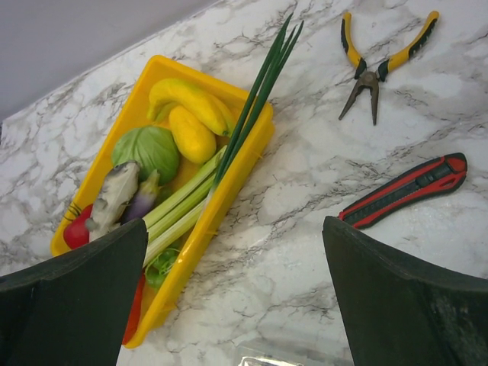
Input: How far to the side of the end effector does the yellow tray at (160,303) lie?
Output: Left by 4.1 inches
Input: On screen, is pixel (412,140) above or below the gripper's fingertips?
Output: Above
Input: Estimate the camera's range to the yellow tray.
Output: 15.1 inches
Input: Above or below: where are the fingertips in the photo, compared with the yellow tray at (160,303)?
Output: Above
